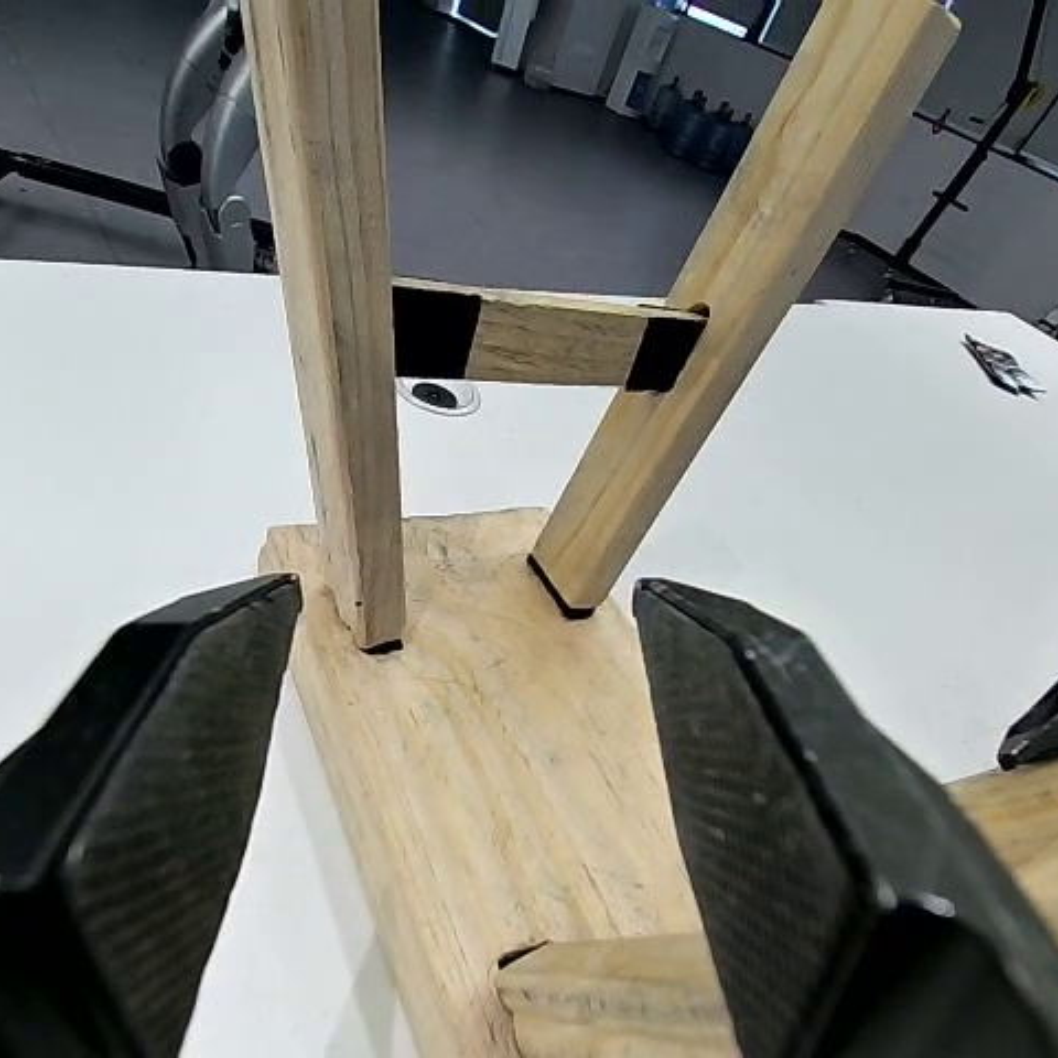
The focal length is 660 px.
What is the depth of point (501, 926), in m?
0.178
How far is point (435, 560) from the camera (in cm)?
26.9
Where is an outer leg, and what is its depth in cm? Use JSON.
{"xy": [867, 60], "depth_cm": 15.9}
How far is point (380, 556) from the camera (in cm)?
19.9
